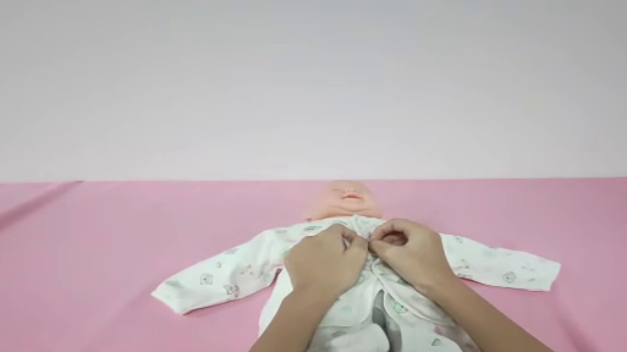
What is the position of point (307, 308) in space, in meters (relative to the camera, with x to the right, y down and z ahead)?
(-0.006, 0.137, 0.285)

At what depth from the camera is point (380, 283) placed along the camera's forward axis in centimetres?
34.0

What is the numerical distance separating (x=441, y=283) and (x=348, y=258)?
90mm

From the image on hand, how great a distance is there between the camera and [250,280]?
1.443 feet

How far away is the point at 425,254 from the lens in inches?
13.57

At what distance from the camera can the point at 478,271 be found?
1.462 ft

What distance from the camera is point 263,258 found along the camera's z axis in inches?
17.71

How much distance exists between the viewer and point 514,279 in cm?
43.9

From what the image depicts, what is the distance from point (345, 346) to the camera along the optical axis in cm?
26.4

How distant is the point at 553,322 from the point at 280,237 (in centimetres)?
33.9

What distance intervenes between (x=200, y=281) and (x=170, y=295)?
39mm

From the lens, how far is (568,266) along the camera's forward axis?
1.542 ft

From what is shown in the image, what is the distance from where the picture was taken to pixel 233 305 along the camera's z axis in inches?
16.87

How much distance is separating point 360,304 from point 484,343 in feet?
0.375

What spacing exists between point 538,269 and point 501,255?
0.164 ft

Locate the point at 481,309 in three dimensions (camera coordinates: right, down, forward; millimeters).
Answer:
(143, 144, 290)

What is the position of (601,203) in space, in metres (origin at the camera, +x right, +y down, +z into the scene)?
(0.520, 0.059, 0.669)
